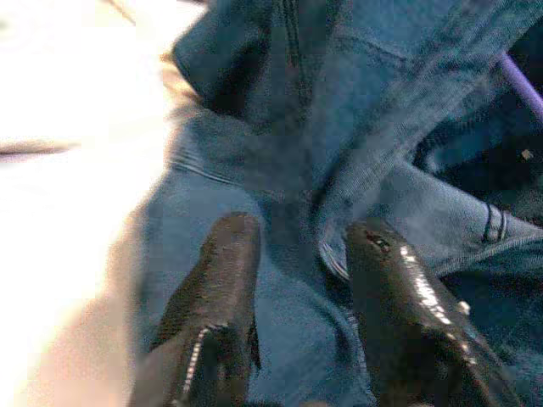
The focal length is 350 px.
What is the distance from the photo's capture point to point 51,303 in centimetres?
13.7

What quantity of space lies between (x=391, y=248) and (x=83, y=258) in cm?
13.7

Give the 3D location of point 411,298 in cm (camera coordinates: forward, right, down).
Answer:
(6.3, 2.5, 1.7)

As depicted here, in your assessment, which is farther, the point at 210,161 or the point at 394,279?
the point at 210,161

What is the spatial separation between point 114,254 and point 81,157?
0.07 meters

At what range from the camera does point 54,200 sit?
17.2 cm

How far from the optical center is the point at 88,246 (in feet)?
0.52

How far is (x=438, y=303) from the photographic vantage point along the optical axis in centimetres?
6.2

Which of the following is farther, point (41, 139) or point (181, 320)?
point (41, 139)

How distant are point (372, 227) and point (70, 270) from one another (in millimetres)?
131

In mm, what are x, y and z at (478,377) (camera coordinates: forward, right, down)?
(53, 31, 27)

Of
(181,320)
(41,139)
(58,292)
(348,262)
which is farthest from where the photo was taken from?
(41,139)

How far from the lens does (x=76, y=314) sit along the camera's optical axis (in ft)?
0.45

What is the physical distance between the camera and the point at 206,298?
0.208 feet

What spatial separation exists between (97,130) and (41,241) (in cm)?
9.0

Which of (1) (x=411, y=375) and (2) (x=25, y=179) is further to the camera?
(2) (x=25, y=179)

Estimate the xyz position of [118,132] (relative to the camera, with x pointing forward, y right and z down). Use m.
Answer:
(0.222, -0.100, -0.046)

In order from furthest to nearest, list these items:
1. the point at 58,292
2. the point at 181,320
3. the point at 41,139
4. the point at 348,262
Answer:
the point at 41,139, the point at 58,292, the point at 348,262, the point at 181,320

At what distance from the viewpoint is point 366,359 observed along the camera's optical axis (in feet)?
0.24

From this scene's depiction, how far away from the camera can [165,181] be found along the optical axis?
7.86 inches

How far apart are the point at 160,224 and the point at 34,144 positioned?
9.5 cm

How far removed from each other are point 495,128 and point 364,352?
0.545 feet

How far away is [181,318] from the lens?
6.1cm
